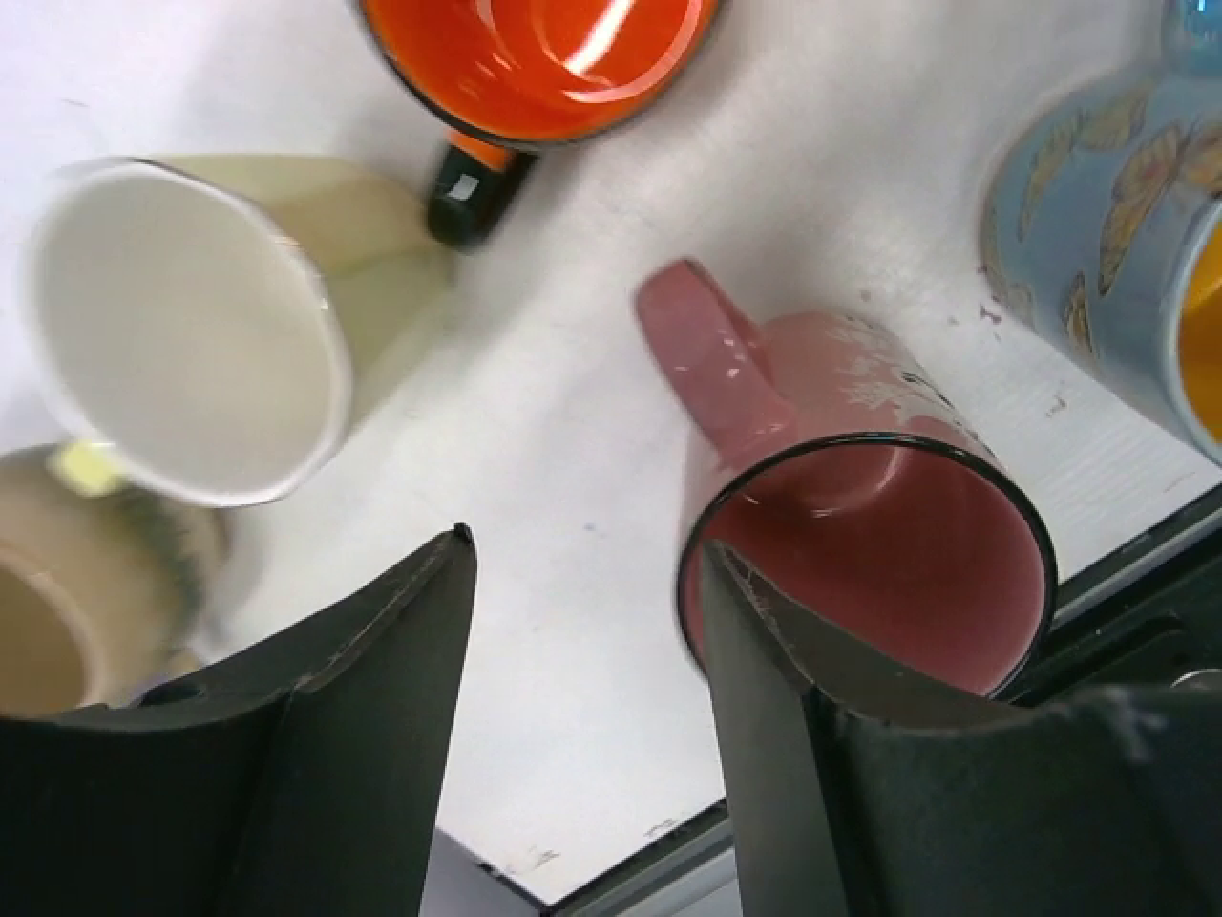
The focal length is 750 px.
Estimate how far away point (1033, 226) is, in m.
0.20
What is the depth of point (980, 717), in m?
0.07
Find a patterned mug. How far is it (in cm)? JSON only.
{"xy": [1100, 237], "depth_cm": 16.7}
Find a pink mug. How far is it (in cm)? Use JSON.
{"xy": [837, 472], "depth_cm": 26.6}
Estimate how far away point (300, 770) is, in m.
0.07
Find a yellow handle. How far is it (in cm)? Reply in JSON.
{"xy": [83, 467], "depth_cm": 20.7}
